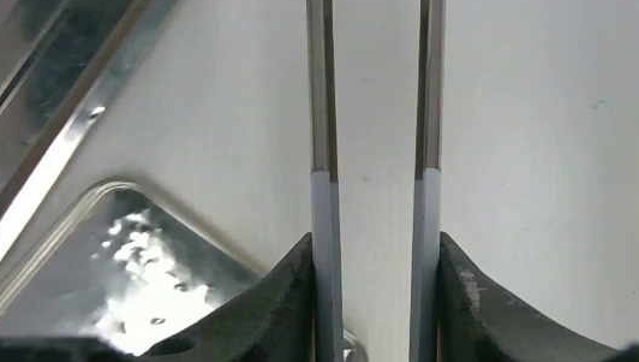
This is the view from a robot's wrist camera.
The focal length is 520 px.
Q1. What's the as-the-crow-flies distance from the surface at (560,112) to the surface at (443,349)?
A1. roughly 10.4 inches

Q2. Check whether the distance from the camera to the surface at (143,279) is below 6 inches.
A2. no

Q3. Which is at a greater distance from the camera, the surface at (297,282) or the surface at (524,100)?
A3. the surface at (524,100)

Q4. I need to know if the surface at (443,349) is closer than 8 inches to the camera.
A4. yes

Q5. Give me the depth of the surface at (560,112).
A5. roughly 12.6 inches

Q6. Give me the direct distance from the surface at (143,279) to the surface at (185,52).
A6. roughly 4.8 inches

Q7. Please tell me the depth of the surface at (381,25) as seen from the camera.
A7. roughly 11.8 inches

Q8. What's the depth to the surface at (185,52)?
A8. roughly 11.3 inches

